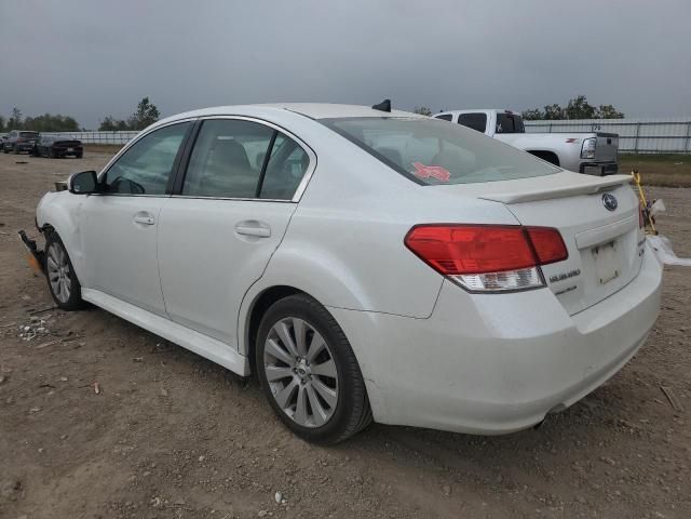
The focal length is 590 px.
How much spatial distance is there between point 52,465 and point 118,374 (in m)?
1.01

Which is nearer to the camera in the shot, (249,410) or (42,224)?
(249,410)

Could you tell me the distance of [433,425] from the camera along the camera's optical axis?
237 cm

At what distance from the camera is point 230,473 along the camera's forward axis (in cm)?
270

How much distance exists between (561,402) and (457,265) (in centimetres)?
69

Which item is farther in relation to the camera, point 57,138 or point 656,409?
point 57,138

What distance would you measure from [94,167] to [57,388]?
23.9 m

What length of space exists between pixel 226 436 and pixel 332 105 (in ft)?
6.50

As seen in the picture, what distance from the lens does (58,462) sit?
278 cm

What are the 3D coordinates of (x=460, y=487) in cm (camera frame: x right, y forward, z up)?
(50, 257, -98)

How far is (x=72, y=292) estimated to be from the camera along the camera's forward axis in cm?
467

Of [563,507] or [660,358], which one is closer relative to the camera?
[563,507]

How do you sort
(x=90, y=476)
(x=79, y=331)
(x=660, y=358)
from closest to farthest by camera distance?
(x=90, y=476) → (x=660, y=358) → (x=79, y=331)

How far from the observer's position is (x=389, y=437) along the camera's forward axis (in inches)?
116

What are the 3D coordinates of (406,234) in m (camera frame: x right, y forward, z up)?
(0.24, 2.29, 0.10)

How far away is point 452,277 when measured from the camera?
218cm

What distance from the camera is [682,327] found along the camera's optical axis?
4301mm

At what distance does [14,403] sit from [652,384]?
12.0ft

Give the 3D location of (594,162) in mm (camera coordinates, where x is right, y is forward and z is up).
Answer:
(4736, 11281, 1839)

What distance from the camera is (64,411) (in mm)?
3262

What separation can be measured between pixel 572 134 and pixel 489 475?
1037 cm

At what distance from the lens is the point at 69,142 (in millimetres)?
34156

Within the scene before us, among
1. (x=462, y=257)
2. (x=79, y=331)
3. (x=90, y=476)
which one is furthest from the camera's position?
(x=79, y=331)
